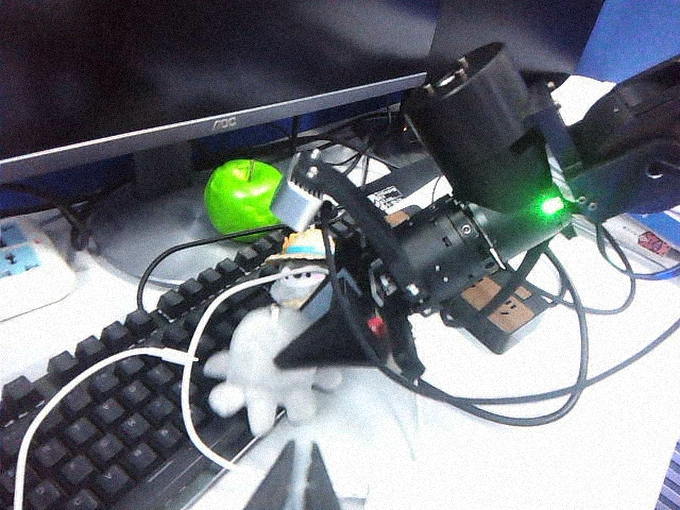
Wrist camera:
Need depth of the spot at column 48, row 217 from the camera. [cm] 48.8
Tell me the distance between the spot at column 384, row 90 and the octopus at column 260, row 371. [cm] 38.3
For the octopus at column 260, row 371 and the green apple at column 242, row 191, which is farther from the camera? green apple
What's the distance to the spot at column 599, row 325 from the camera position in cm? 50.9
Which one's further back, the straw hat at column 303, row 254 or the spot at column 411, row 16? spot at column 411, row 16
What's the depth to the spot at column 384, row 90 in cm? 56.9
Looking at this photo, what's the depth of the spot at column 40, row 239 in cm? 42.7
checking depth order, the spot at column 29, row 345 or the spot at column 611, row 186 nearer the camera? spot at column 611, row 186
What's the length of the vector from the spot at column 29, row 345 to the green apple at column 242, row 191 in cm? 21.4
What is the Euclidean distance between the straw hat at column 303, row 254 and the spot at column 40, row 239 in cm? 24.3
